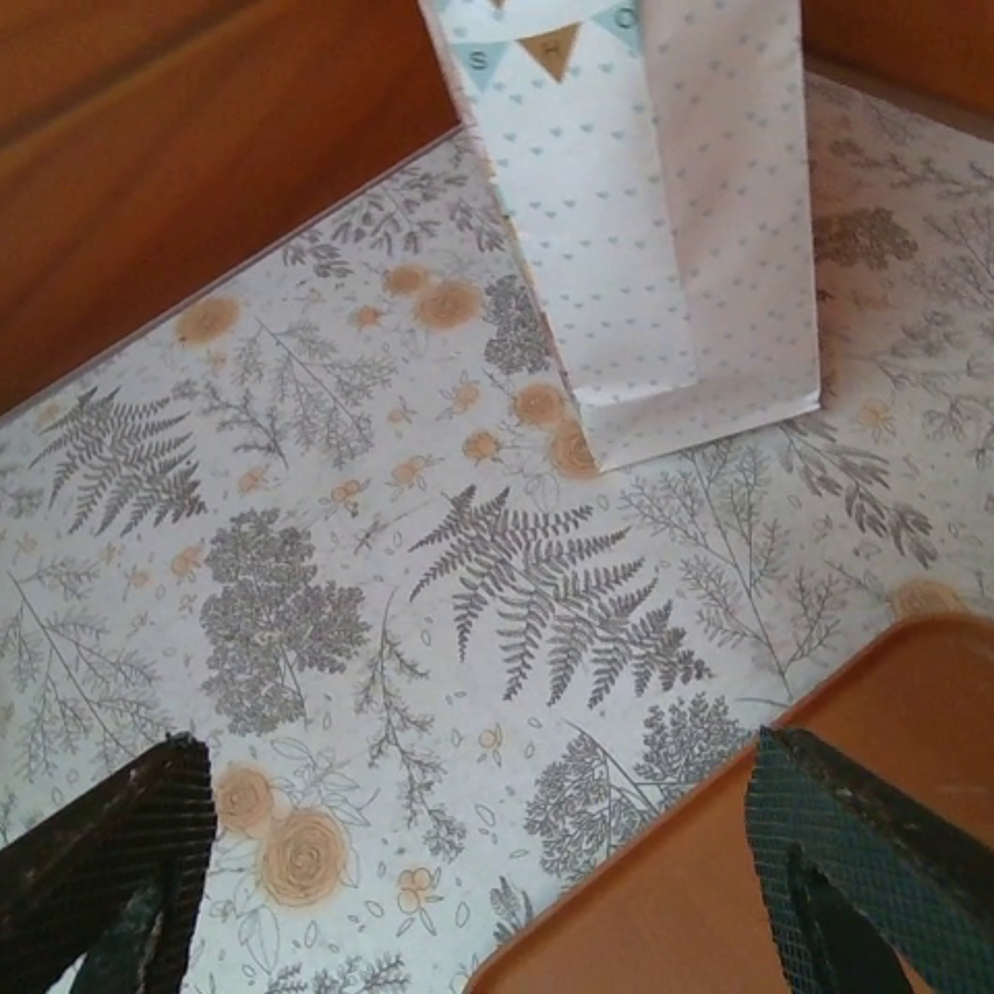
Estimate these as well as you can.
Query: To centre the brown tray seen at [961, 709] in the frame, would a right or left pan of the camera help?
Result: right
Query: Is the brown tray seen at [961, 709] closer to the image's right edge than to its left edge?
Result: yes
